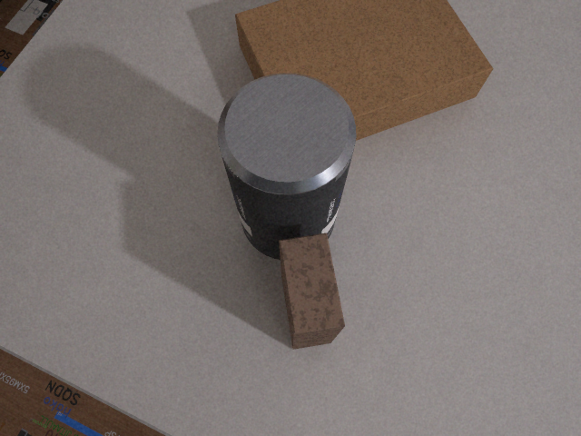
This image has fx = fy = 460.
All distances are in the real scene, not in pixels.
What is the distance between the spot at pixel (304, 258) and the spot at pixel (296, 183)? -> Around 43 mm.
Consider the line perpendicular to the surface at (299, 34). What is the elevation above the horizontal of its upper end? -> Around 90°.
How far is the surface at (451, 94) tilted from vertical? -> Around 0°.
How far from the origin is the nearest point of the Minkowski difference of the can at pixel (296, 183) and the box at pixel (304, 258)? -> Around 10 mm.
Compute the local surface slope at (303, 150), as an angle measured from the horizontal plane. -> Around 0°.
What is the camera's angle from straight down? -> Around 21°.
